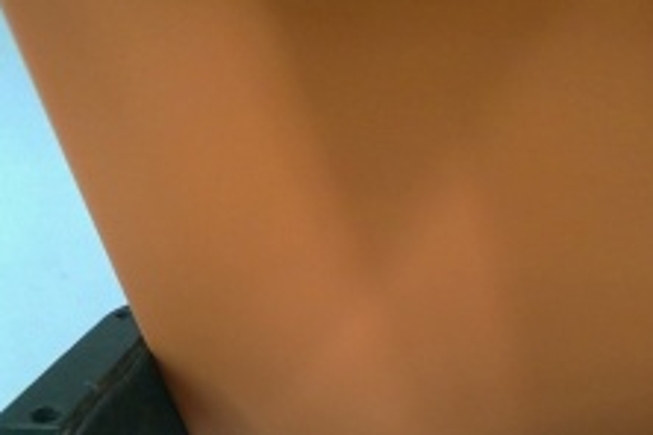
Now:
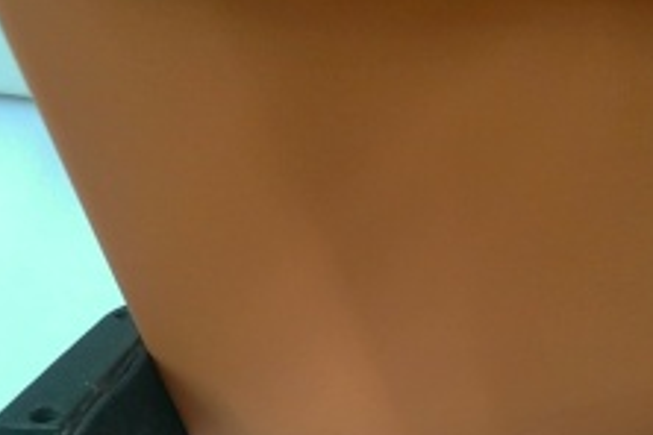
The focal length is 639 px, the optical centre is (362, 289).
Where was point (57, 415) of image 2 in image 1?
on the gripper
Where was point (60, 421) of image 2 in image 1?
on the gripper
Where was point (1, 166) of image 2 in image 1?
out of view
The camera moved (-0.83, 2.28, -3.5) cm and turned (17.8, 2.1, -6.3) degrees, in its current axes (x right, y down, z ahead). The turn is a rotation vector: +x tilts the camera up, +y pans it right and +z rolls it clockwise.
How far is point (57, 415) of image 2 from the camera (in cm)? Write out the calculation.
Match in image 1: it moves with the camera, so can't triangulate
Depth by eye ~ 6.0 cm
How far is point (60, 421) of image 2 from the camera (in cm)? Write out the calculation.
Match in image 1: it moves with the camera, so can't triangulate
Depth by eye ~ 5.9 cm
